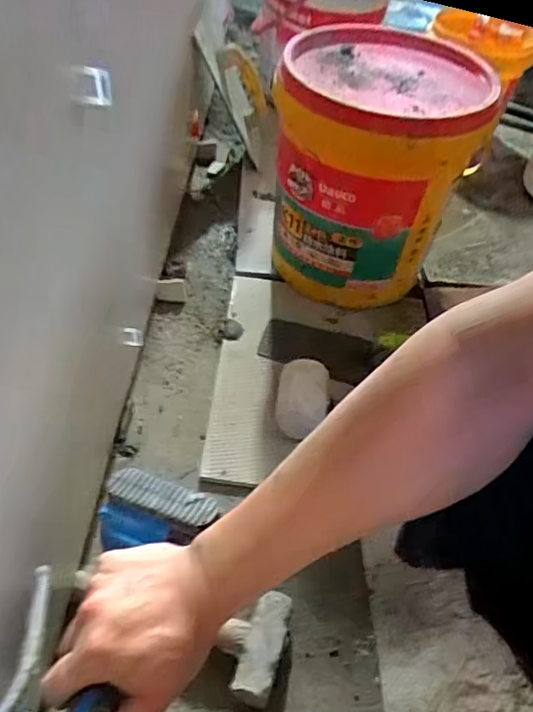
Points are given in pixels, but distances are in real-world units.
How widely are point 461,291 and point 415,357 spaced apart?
2.420 ft

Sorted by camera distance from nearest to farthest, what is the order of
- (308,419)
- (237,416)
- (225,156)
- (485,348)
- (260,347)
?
(485,348), (308,419), (237,416), (260,347), (225,156)

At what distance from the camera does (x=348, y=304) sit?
925 millimetres

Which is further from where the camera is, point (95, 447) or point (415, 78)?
point (415, 78)

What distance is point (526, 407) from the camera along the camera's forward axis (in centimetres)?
30.7

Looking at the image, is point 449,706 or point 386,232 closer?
point 449,706

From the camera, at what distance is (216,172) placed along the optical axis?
3.861 feet

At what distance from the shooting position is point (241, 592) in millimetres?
354

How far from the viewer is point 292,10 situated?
113.1 centimetres

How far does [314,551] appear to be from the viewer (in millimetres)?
355

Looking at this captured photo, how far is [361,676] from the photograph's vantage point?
0.579 meters

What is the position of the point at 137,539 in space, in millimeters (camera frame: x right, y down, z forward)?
(-99, 141, 415)

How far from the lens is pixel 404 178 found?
736 mm

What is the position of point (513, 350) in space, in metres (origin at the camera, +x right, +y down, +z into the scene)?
(0.135, -0.003, 0.297)

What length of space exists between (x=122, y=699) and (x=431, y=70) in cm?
87.7

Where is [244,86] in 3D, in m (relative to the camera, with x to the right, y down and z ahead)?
(-0.054, -0.642, 1.292)

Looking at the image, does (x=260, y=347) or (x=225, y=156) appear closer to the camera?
(x=260, y=347)

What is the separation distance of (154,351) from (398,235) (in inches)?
16.16

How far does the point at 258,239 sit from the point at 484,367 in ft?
2.582

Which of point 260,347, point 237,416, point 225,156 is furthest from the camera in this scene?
point 225,156

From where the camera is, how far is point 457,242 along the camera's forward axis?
111.1 centimetres

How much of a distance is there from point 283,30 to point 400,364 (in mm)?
1141

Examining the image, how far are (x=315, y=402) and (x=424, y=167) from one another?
34.7cm
